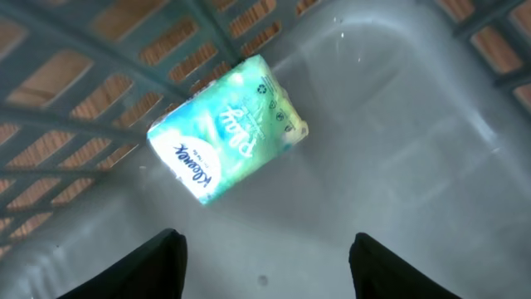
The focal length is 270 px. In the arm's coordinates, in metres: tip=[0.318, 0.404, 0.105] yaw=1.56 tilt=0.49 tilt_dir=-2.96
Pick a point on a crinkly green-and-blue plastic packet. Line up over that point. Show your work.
Crinkly green-and-blue plastic packet: at (236, 125)
Going straight down, the gripper lands at: (276, 205)
Offset right in the picture ≈ -0.019 m
Offset up in the picture ≈ 0.048 m
Picture right, in the arm's axes = (cos(yaw), sin(yaw)) = (cos(1.56), sin(1.56)) = (0.011, 1.000)
Picture up, in the arm's axes = (-sin(yaw), cos(yaw)) = (-1.000, 0.011)
Move = offset right * picture right + offset up * picture up = -0.019 * (0.011, 1.000) + 0.048 * (-1.000, 0.011) = (-0.048, -0.018) m
New position = tip + move = (0.318, 0.404) + (-0.048, -0.018) = (0.270, 0.386) m
Distance to move = sqrt((-0.048)^2 + (-0.018)^2) = 0.051 m
Lined up to begin with (within 0.02 m)? 0.051 >= 0.02, so no
